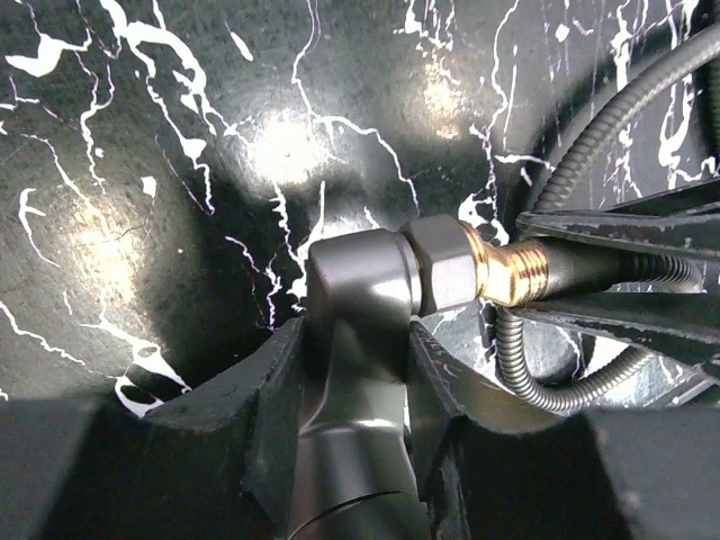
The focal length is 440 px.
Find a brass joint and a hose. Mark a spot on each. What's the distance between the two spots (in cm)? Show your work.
Brass joint: pixel (513, 270), depth ≈ 13.3 cm
Hose: pixel (676, 272), depth ≈ 14.6 cm
Difference across the image ≈ 6.0 cm
Depth difference = 14.6 - 13.3 = 1.3 cm
Straight-line distance = √(difference across the image² + depth difference²) = √(6.0² + 1.3²) = 6.1 cm
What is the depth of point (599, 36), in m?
0.205
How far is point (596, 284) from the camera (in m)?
0.140
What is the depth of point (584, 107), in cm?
21.4
